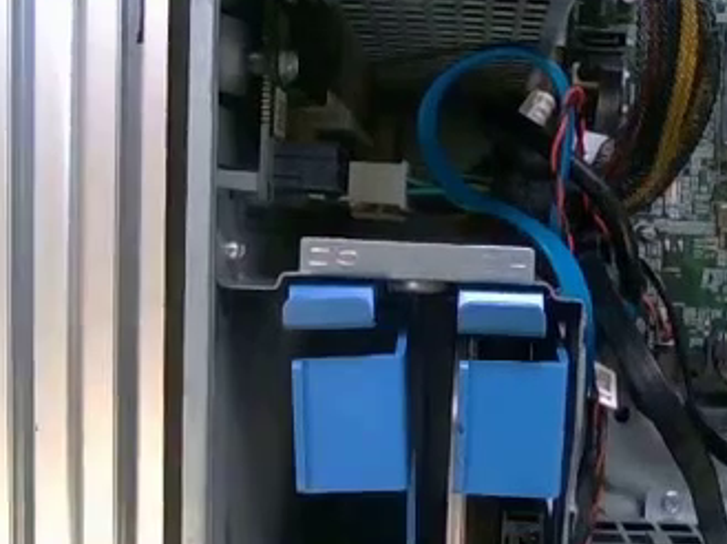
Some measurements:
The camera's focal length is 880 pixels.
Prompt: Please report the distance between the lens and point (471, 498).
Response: The depth is 6.6in.

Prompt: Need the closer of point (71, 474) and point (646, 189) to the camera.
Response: Point (646, 189), it seems.

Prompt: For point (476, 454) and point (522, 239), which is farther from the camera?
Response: I think point (522, 239).

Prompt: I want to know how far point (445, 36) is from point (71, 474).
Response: The distance is about 8.9in.

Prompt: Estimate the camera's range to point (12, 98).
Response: It's about 13.3in away.

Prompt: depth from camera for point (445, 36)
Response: About 8.1in.

